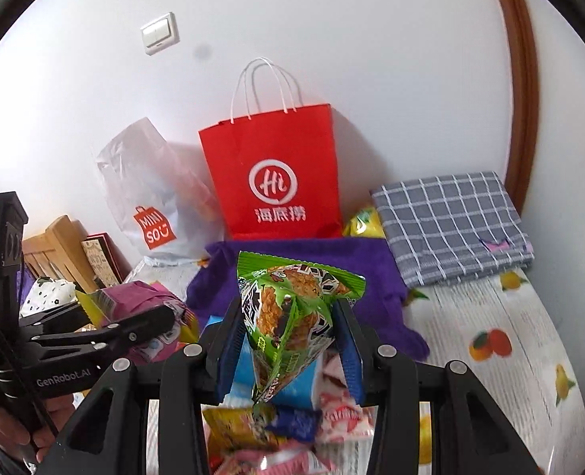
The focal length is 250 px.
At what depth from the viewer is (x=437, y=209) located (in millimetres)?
434

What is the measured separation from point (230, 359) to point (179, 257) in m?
0.487

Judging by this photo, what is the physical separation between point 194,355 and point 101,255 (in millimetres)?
910

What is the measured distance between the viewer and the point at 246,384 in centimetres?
23.1

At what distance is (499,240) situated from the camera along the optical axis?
1.196 ft

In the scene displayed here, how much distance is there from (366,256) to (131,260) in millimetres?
803

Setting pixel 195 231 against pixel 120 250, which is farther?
pixel 120 250

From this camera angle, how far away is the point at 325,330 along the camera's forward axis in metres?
0.093

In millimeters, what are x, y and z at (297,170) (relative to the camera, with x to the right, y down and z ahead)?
(8, -111, 401)

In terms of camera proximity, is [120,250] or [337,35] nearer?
[337,35]

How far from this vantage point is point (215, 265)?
1.482 feet

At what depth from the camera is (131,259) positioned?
0.765m

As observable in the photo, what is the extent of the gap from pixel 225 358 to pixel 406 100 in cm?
51.6

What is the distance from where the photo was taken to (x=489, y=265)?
1.079 ft

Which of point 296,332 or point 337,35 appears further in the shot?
point 337,35

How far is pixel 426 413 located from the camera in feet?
0.648

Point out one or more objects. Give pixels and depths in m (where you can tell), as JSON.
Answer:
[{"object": "wall switch", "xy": [160, 34]}, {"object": "green triangular snack pack", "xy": [291, 313], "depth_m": 0.078}, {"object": "blue tissue pack", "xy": [297, 385], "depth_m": 0.217}]

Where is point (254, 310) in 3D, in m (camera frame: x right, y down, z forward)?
(-0.014, 0.027, 0.089)
